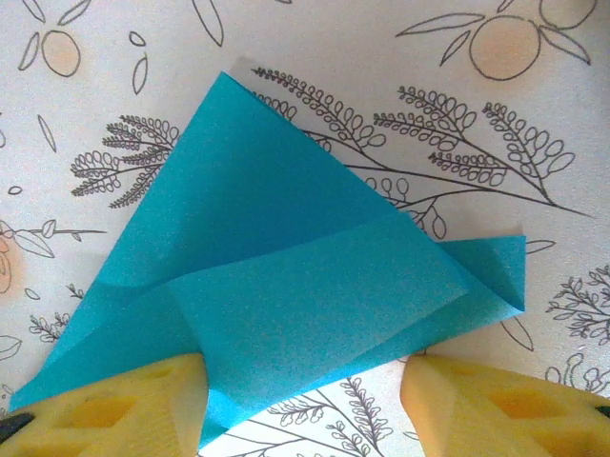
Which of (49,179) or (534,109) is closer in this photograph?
(534,109)

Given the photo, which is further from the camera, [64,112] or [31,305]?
[31,305]

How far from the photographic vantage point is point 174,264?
0.087 meters

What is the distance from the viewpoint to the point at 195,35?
74mm

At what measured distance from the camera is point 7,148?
3.53 inches

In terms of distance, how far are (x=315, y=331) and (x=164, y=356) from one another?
0.130 feet

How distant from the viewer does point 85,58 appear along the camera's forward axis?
0.079 metres

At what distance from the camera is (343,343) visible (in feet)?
0.276

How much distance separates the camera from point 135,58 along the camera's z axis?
77 millimetres

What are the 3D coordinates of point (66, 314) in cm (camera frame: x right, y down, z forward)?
(-6.8, 2.4, 10.3)

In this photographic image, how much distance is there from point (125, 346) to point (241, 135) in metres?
0.062

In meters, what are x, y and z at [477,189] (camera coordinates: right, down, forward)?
(0.034, -0.008, 0.074)

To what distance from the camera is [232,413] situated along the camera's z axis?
98mm

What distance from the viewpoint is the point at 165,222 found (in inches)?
3.35

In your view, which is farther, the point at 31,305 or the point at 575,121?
the point at 31,305

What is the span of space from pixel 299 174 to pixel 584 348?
72 mm

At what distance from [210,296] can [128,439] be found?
0.115ft

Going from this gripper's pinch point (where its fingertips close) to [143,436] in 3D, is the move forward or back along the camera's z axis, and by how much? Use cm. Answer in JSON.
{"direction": "back", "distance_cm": 3.4}

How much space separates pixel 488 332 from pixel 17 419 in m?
0.092

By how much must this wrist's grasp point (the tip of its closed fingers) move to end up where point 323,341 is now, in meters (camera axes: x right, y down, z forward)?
(0.002, -0.010, -0.008)

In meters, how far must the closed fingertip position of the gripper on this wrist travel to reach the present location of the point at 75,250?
0.068

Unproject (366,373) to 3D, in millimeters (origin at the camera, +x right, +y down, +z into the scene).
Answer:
(15, 36, 92)

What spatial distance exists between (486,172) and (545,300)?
0.031 m

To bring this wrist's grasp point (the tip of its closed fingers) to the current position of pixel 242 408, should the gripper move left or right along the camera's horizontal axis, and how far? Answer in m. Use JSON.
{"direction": "left", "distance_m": 0.018}

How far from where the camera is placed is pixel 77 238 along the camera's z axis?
0.095 metres
